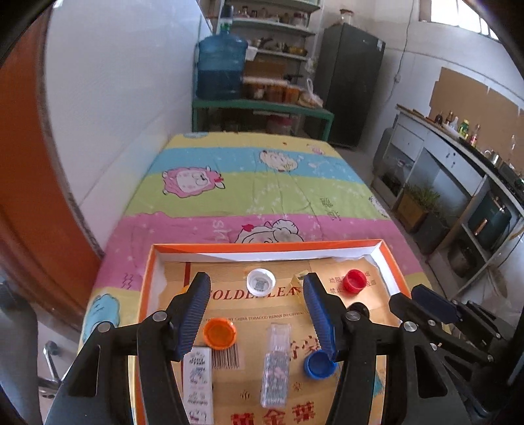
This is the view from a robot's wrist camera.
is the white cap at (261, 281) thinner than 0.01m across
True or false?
false

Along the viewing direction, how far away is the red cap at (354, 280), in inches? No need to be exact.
The depth is 9in.

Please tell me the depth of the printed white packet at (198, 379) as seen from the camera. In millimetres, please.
About 126mm from the camera.

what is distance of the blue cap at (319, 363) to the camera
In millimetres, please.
Estimated at 148mm.

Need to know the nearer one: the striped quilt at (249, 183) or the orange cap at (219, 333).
The nearer one is the orange cap.

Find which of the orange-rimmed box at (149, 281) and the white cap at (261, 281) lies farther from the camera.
The white cap sits farther back.

